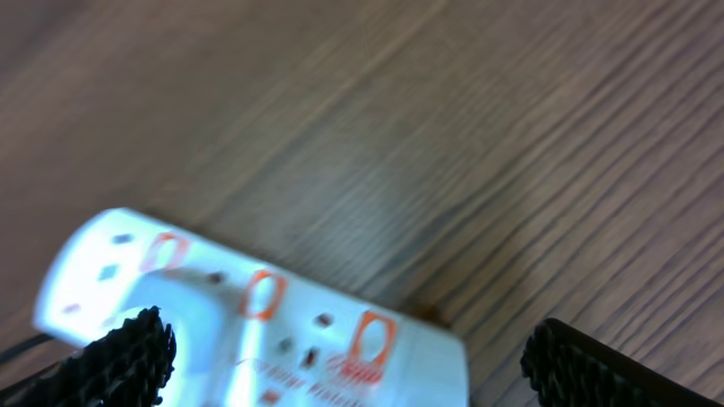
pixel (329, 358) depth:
15.9 centimetres
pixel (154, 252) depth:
17.9 centimetres
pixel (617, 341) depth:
17.0 centimetres
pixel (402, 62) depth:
20.3 centimetres
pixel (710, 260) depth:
17.1 centimetres
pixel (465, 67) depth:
19.8 centimetres
